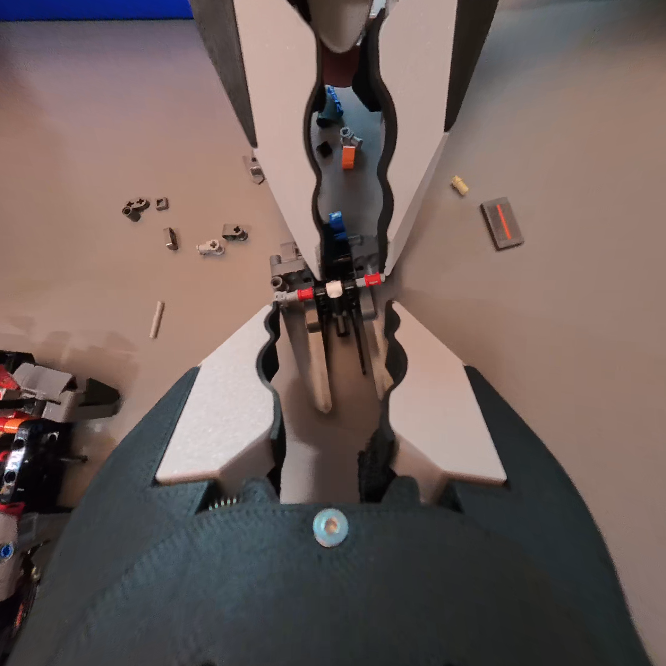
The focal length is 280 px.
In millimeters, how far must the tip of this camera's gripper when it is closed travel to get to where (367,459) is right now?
89

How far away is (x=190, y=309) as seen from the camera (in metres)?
0.183

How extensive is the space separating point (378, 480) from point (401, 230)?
13.2 centimetres

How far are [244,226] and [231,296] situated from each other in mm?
50

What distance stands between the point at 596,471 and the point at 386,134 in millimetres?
197

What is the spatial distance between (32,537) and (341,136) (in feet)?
0.917

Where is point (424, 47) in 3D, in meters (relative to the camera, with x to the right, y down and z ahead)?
(0.031, -0.095, 0.093)

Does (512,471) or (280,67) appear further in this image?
(280,67)

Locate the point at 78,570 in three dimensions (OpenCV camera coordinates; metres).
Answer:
(-0.043, 0.040, 0.047)

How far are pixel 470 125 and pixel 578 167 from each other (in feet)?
0.240

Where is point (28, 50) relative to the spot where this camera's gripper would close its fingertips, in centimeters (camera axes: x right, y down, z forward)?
(-25.6, -22.2, 8.4)

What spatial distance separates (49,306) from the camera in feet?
0.628

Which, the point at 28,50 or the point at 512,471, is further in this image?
the point at 28,50

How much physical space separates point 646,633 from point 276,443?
0.687 feet

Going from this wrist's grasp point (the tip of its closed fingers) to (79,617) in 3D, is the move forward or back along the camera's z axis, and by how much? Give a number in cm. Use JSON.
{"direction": "back", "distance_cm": 10.9}

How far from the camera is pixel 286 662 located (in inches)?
1.43

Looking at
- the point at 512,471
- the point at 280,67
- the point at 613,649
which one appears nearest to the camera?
the point at 613,649

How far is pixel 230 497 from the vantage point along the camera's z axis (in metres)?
0.066

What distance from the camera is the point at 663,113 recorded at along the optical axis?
179 millimetres

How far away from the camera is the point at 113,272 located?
19.2 centimetres

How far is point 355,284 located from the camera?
14.9cm

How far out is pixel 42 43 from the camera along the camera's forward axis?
9.27 inches

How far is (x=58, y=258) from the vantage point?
7.78 inches

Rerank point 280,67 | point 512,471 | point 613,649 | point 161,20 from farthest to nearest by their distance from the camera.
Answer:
point 161,20
point 280,67
point 512,471
point 613,649

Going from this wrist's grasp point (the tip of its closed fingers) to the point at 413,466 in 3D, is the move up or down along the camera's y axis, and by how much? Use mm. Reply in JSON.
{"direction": "down", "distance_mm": 47}

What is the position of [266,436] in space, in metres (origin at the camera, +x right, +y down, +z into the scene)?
(-0.017, 0.026, 0.069)

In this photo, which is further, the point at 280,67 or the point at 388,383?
the point at 388,383
